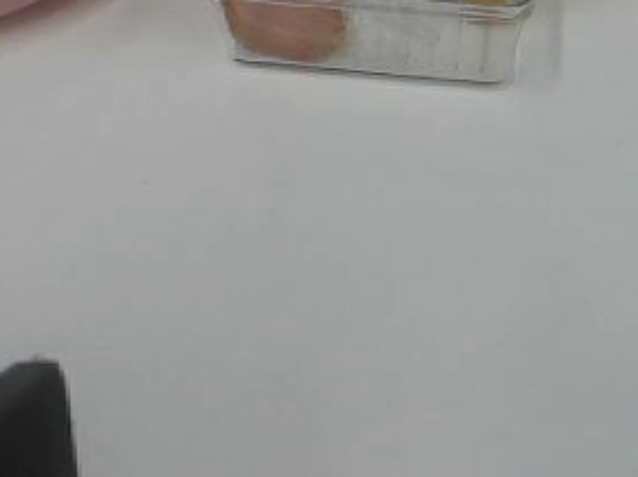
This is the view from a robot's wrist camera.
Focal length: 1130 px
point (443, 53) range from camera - 46 centimetres
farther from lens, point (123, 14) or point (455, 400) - Point (123, 14)
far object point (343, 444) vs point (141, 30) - Point (141, 30)
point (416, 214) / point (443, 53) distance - 7 centimetres
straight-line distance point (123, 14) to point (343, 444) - 23 centimetres
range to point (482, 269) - 42 centimetres
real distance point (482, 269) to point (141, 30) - 19 centimetres
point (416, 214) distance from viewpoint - 43 centimetres
